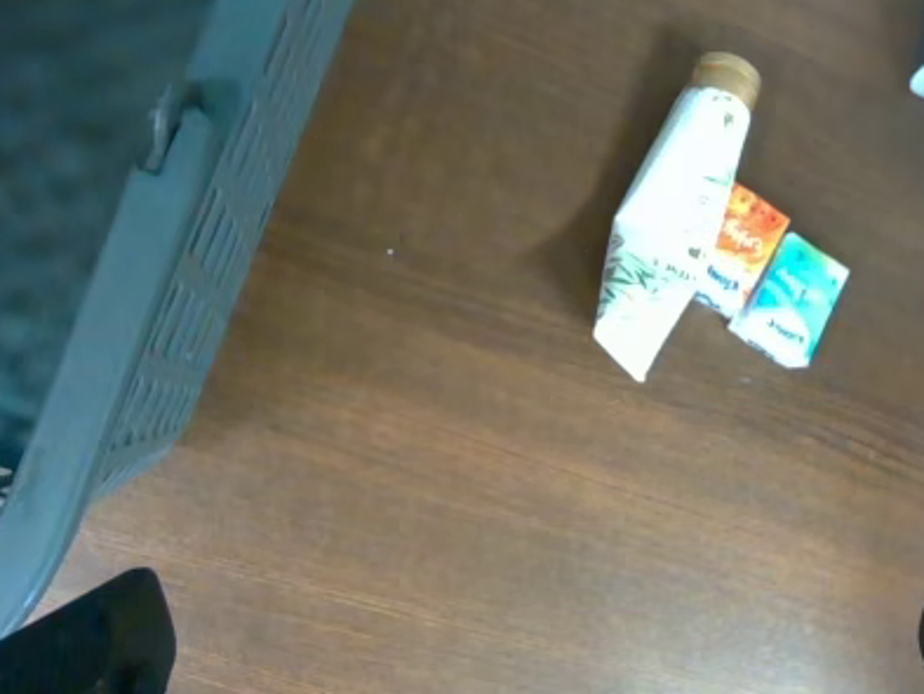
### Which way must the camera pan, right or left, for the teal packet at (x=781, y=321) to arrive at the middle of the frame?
Right

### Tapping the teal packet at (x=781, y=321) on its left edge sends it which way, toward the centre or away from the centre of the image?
Away from the centre

